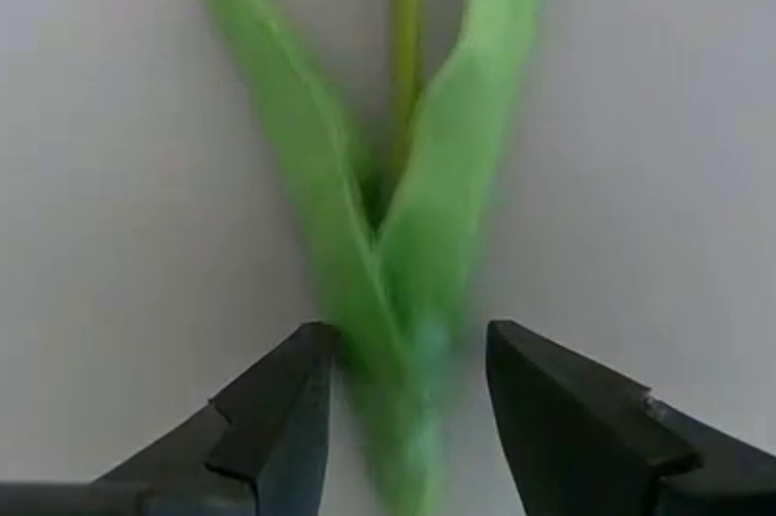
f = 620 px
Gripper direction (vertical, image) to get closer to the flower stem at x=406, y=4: up.
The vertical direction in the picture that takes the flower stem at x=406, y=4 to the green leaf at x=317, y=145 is down.
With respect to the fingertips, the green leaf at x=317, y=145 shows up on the left side of the frame.
